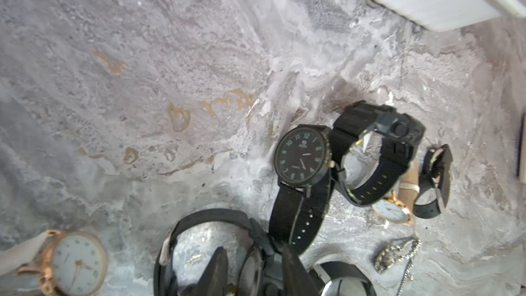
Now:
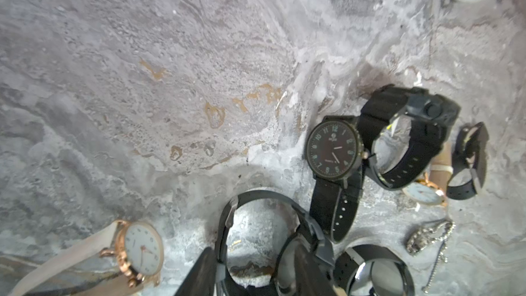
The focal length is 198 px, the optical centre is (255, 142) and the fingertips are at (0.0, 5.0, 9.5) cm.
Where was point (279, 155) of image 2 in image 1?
[247, 164]
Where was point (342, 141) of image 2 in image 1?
[312, 148]
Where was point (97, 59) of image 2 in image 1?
[42, 43]
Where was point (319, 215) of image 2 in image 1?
[278, 225]
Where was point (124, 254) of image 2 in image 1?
[50, 271]
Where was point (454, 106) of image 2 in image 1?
[419, 127]
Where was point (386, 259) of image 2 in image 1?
[353, 277]
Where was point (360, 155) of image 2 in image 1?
[326, 163]
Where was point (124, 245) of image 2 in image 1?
[51, 260]
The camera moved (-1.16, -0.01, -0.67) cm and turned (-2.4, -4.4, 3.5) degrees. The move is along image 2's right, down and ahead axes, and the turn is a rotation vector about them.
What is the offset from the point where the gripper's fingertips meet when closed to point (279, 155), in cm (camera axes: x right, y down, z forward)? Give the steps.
Match in image 1: (247, 164)
Lens distortion: small
Without the rotation = (247, 164) rotated by (2.4, 4.4, -3.5) degrees = (263, 156)
Disparity in x = 263 − 279 = -16 px
Pixels from centre = 263 − 255 = 8 px
Depth = (focal length × move right − pixels from centre × move ahead) / disparity = (198 × (-1.16) − 8 × (-0.67)) / (-16) = (-229.68 − (-5.36)) / (-16) = -224.32 / (-16) = 14.0 cm
Right of the camera = (x − centre x) × depth / focal length = (279 − 255) × 14.0 / 198 = 1.7 cm
Down from the camera = (y − centre y) × depth / focal length = (155 − 142) × 14.0 / 198 = 0.9 cm
Offset = (right, down, depth) − fingertips = (1.7, 0.9, 14.0) − (0.0, 5.0, 9.5) = (1.7, -4.1, 4.5) cm
Between the fingers? no
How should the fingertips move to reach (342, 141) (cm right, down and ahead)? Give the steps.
Match in image 1: (312, 148)
Lens distortion: small
Without the rotation = (312, 148) rotated by (2.4, 4.4, -3.5) degrees = (329, 136)
Disparity in x = 329 − 342 = -13 px
Pixels from centre = 329 − 255 = 74 px
Depth = (focal length × move right − pixels from centre × move ahead) / disparity = (198 × (-1.16) − 74 × (-0.67)) / (-13) = (-229.68 − (-49.58)) / (-13) = -180.1 / (-13) = 13.9 cm
Right of the camera = (x − centre x) × depth / focal length = (342 − 255) × 13.9 / 198 = 6.1 cm
Down from the camera = (y − centre y) × depth / focal length = (141 − 142) × 13.9 / 198 = -0.1 cm
Offset = (right, down, depth) − fingertips = (6.1, -0.1, 13.9) − (0.0, 5.0, 9.5) = (6.1, -5.1, 4.4) cm
Between the fingers? no
